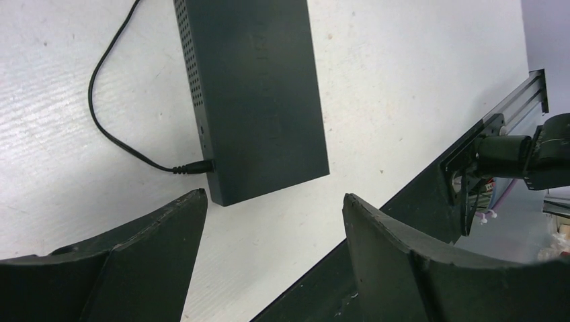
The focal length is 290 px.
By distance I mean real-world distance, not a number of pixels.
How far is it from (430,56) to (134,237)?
1.322 ft

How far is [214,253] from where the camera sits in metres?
0.23

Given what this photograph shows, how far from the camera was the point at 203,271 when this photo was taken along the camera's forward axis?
0.22m

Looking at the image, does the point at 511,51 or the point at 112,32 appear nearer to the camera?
the point at 112,32

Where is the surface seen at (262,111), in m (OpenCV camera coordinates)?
(-0.015, -0.039, 0.213)

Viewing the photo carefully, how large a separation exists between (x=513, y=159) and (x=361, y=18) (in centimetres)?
28.7

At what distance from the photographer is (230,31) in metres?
0.20

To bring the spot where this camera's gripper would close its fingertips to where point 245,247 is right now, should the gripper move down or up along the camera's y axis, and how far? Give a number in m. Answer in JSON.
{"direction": "down", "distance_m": 0.051}

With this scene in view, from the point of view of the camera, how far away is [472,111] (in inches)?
17.34

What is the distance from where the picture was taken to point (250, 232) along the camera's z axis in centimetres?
24.2

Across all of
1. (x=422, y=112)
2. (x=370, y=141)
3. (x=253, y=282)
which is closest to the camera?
(x=253, y=282)

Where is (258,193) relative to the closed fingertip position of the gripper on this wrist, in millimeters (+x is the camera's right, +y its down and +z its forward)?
(-13, 4, 65)

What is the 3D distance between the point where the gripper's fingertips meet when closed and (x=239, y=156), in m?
0.07

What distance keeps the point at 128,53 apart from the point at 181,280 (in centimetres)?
15.0

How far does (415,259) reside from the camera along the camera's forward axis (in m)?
0.07

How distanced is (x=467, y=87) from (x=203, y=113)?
1.342 ft

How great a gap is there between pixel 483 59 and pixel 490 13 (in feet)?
0.25

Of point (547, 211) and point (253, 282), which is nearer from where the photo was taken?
point (253, 282)

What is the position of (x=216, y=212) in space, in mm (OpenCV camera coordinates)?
(-52, 37, 224)

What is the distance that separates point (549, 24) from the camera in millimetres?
534

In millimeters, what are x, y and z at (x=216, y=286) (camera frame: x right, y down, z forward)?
(-53, 96, 228)

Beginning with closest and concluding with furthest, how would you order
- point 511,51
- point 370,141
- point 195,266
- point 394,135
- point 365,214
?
1. point 365,214
2. point 195,266
3. point 370,141
4. point 394,135
5. point 511,51

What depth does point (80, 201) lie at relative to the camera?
0.18m

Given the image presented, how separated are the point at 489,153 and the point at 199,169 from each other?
0.41 meters

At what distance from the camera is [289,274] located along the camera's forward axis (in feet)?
0.87

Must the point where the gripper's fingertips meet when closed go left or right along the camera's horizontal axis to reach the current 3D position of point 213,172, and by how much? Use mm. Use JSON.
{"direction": "left", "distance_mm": 44}

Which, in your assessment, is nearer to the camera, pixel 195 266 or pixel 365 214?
pixel 365 214
